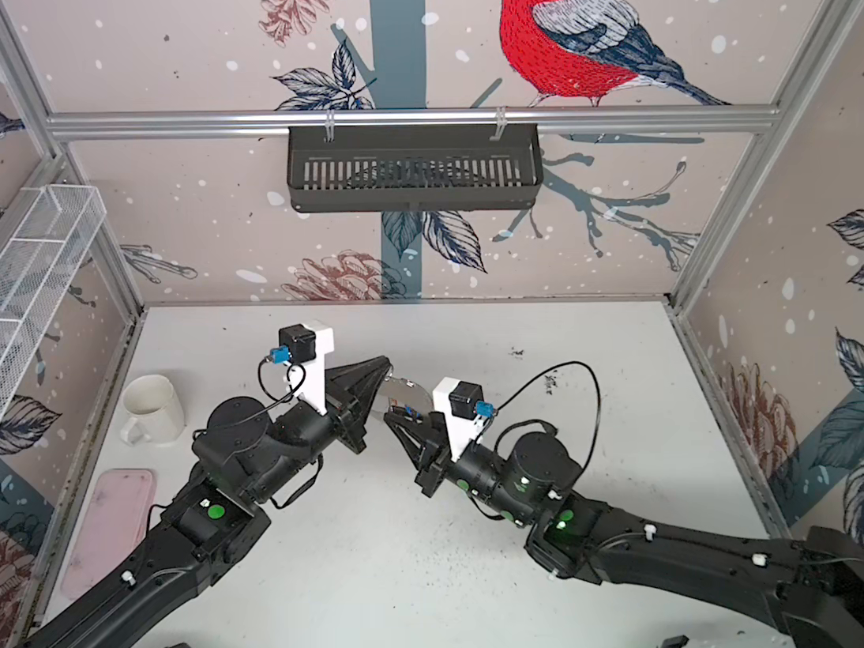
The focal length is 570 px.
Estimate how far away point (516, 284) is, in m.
1.268
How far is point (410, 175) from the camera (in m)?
1.087
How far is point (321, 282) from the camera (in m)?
1.269
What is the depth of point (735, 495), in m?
0.956
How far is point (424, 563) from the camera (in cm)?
88.2
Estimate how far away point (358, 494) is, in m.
0.958
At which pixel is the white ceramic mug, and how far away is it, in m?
(151, 403), 1.012 m
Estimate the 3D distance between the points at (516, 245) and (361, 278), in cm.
33.7
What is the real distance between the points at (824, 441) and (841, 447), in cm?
3.6
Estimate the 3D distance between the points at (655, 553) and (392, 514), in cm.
47.0
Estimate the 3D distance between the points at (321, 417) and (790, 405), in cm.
80.7
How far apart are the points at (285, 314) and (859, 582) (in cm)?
102.3
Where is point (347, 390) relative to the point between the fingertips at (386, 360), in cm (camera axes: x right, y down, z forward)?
-4.2, 3.1, -5.5
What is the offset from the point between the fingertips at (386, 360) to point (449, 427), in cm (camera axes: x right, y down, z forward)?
6.9, 7.3, -2.9
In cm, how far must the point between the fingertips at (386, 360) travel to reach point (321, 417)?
10.9
